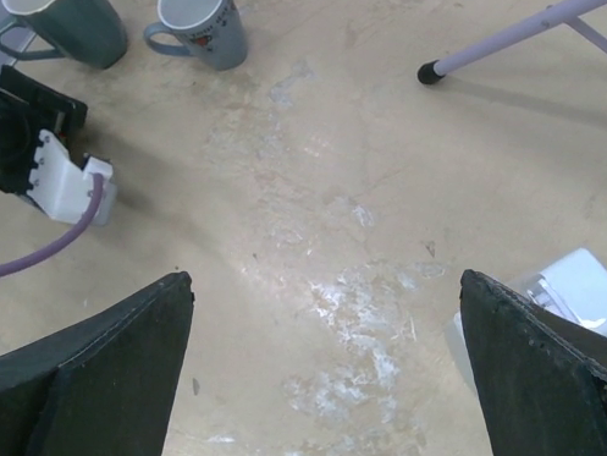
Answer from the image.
Q1. Can you estimate how far the spot at pixel [58, 55] is from the spot at pixel [509, 246]? [cm]
A1. 51.4 centimetres.

Q2. Which of these two is further from the camera: the spot at pixel [44, 400], the spot at pixel [133, 275]?
A2. The spot at pixel [133, 275].

Q3. Could you figure out which of the spot at pixel [58, 55] and the spot at pixel [269, 421] is farther away?
A3. The spot at pixel [58, 55].

Q4. How far are the spot at pixel [269, 421] and the spot at pixel [44, 400] from each other? [cm]
A4. 39.0 centimetres.

Q5. The spot at pixel [509, 246] or the spot at pixel [149, 405], which one's closer?
A5. The spot at pixel [149, 405].

Q6. dist the spot at pixel [243, 105] to the spot at pixel [149, 405]? [cm]
A6. 46.5 centimetres.

